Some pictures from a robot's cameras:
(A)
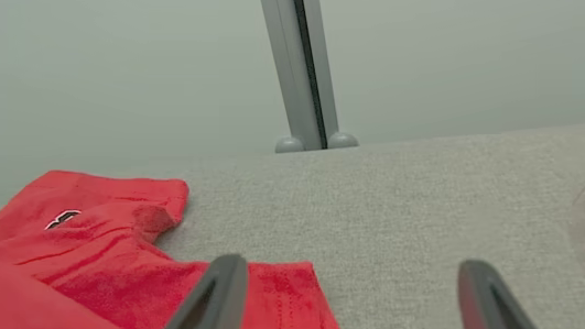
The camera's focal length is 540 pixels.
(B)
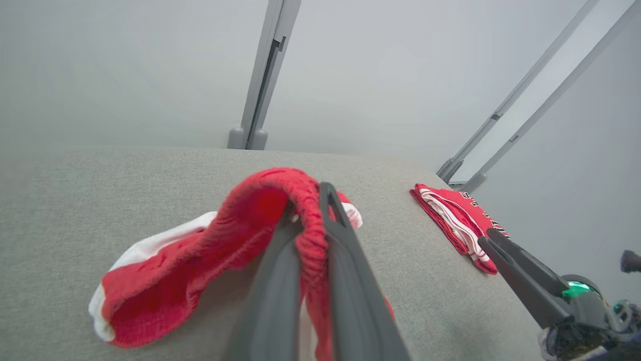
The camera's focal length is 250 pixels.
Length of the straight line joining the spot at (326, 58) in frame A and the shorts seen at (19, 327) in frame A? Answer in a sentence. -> They're about 20.6 inches apart.
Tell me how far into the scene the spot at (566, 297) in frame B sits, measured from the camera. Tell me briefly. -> 8.1 inches, roughly.
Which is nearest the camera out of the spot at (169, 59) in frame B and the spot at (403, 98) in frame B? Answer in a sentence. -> It looks like the spot at (169, 59) in frame B is nearer.
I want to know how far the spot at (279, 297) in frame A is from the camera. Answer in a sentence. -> It's 9.3 inches away.
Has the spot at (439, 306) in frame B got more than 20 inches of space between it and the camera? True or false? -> False.
